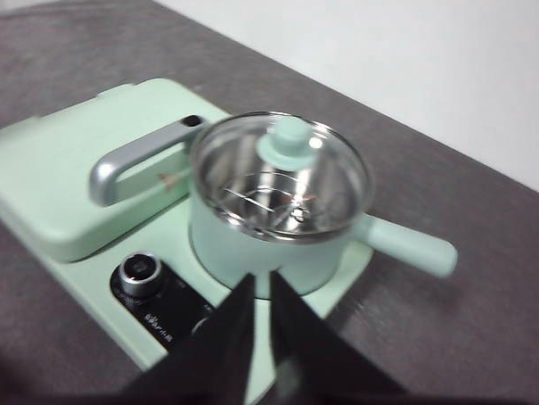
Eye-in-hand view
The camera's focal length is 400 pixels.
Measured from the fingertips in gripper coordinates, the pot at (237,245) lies 2 cm left, 8 cm down and 17 cm forward.
